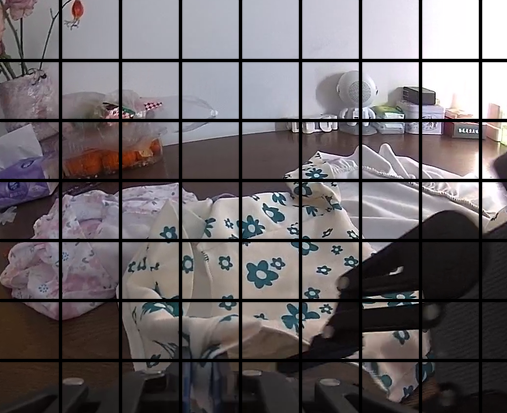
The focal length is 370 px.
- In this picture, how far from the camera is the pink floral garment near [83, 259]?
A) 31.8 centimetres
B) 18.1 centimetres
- A
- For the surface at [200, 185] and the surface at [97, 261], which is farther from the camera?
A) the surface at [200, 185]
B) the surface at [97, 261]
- A
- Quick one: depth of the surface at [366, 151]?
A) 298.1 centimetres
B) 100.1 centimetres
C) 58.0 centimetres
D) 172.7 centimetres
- C
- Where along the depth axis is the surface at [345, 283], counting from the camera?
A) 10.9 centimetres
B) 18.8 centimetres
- B
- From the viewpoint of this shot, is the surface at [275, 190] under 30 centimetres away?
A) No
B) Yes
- A
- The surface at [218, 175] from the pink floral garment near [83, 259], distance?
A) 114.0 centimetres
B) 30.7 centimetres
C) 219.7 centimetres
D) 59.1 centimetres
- B
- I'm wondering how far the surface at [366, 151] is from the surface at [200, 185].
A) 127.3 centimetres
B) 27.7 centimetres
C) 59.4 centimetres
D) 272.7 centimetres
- B
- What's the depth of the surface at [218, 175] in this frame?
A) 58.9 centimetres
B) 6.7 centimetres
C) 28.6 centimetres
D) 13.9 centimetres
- A
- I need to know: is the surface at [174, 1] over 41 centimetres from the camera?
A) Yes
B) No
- A
